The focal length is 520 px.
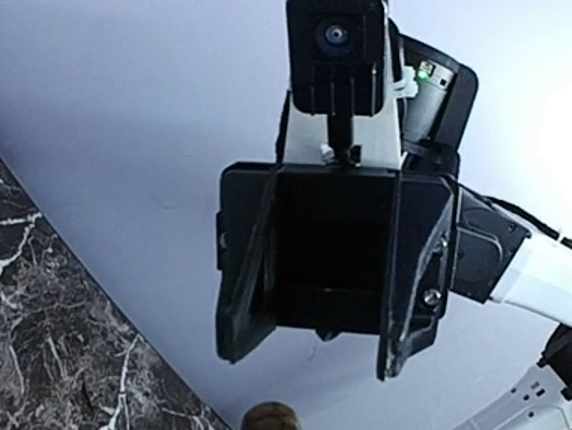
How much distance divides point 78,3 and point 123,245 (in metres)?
0.305

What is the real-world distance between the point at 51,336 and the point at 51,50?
35.4cm

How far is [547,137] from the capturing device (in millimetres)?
603

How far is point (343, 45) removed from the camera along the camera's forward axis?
179 millimetres

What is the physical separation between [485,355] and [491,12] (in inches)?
17.91

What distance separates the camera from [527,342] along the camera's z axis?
66.5 centimetres

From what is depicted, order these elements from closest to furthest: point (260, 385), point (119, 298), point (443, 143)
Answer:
point (443, 143), point (119, 298), point (260, 385)

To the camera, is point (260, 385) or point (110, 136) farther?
point (260, 385)

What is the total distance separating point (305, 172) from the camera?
20.0 cm

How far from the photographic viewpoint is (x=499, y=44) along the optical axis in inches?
22.83

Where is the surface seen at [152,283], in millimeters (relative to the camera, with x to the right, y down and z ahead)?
(-166, 85, 623)

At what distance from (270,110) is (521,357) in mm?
488

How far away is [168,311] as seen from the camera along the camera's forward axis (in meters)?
0.631

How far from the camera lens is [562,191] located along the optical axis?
61.8cm

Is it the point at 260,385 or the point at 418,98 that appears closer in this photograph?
the point at 418,98

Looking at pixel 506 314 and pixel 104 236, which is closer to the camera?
pixel 104 236

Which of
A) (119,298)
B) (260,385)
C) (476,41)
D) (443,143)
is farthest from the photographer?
(260,385)

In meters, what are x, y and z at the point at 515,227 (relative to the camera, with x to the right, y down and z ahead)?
(0.143, 0.007, 0.300)

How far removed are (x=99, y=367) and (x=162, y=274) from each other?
7.42 inches

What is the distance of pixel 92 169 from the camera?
1.945ft

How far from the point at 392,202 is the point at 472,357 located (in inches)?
22.35

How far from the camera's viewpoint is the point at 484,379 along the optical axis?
0.675m

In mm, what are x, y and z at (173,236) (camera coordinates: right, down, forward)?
(-136, 26, 613)
